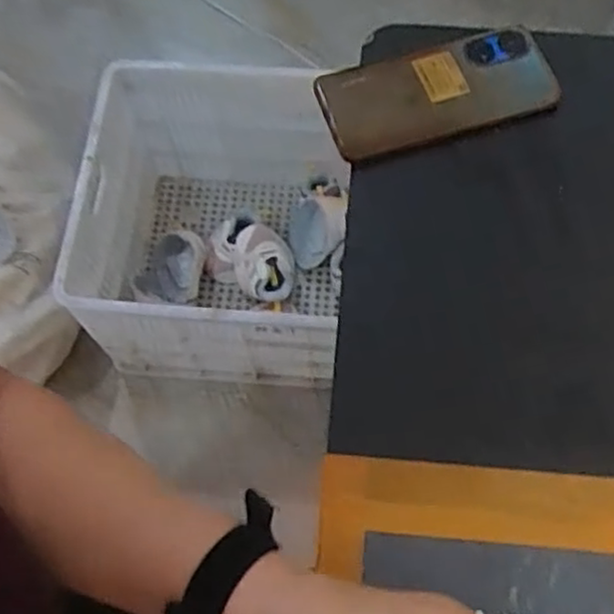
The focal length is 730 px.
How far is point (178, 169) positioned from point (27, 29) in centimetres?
58.6

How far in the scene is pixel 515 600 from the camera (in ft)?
1.268

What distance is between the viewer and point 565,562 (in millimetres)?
394

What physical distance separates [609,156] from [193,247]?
0.851 m

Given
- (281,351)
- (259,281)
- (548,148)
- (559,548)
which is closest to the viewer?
(559,548)

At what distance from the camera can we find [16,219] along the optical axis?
1.111 m

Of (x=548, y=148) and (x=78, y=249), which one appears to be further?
(x=78, y=249)

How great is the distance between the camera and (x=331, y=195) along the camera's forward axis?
1.269 m

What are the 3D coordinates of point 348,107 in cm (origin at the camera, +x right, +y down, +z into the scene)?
(3.0, -14.3, 52.3)

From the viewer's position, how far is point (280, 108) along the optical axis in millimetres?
1161

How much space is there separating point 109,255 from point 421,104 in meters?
0.769

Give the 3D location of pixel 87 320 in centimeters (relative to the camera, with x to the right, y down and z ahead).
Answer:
(-31.6, 1.9, 105.5)

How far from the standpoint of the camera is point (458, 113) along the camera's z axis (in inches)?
20.65

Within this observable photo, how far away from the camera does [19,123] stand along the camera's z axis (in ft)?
3.843

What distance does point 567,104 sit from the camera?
1.796 ft

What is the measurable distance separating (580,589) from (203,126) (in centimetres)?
100.3

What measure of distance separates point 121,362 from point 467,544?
0.897 meters

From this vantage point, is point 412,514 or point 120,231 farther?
point 120,231

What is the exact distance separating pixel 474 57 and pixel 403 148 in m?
0.094

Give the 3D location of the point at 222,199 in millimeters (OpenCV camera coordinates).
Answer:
(-154, -197, 1333)

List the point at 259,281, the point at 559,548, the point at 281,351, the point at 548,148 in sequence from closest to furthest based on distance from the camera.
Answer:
the point at 559,548, the point at 548,148, the point at 281,351, the point at 259,281

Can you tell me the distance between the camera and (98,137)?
3.695ft

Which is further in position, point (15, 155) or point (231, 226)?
point (231, 226)
